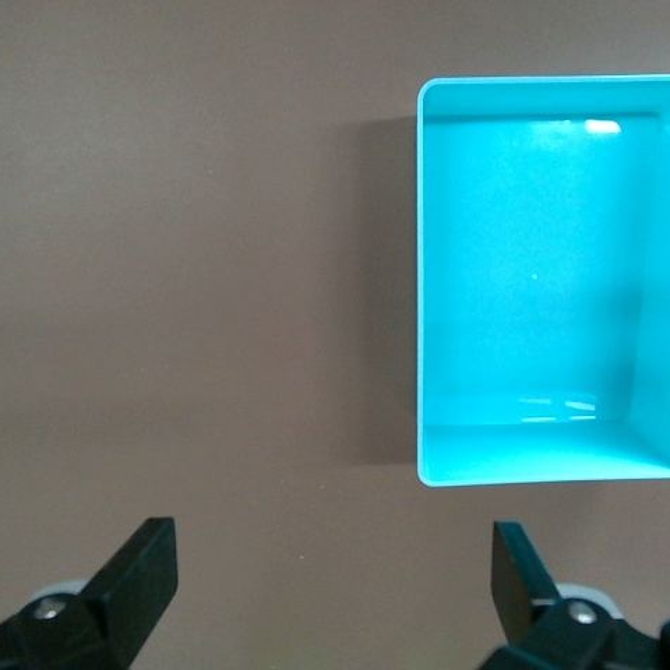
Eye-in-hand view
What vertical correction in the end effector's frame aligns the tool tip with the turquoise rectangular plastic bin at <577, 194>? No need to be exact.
Up 15 centimetres
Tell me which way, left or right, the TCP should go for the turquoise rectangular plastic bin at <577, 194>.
Right
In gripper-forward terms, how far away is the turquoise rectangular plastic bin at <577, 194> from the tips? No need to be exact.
About 35 centimetres
